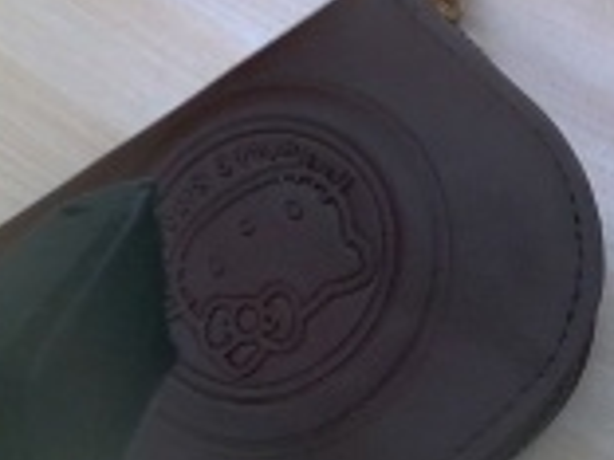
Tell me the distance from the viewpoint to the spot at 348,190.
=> 147 mm
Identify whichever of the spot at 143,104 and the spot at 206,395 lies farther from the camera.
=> the spot at 143,104
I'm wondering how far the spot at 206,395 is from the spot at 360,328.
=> 28 mm
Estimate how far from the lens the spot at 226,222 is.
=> 153 mm
